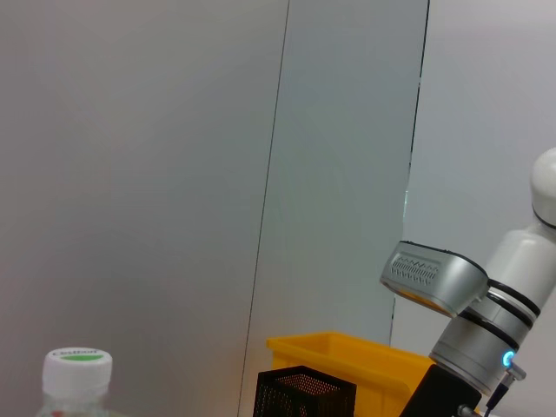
What's the depth of the spot at (245, 16) in this frame? Answer in centimeters. Return JSON.
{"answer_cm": 65.1}
In the actual world, the trash can @ (347, 351) is how far from the spot at (40, 89)? Answer in centimeters. Return JSON.
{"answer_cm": 48.8}
please estimate depth for the bottle cap @ (79, 365)
Answer in centimeters. Return JSON.
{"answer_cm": 25.3}
Which is the more faraway one, the trash can @ (347, 351) or the spot at (369, 176)? Return JSON.
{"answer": "spot at (369, 176)"}
I want to know how far the spot at (369, 176) is from the bottle cap @ (79, 365). Answer in centimeters. Return JSON.
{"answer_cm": 71.7}
Give me the range from the camera to the spot at (242, 53). Answer in centimeters. Return JSON.
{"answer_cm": 65.0}
how far away is the spot at (32, 100) from the camera in this shot
Answer in centimeters. Return JSON.
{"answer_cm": 45.8}
How far apart are the spot at (32, 100) and the spot at (242, 53) in real space, point to point? Answer in centimeters. Return JSON.
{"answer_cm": 27.5}
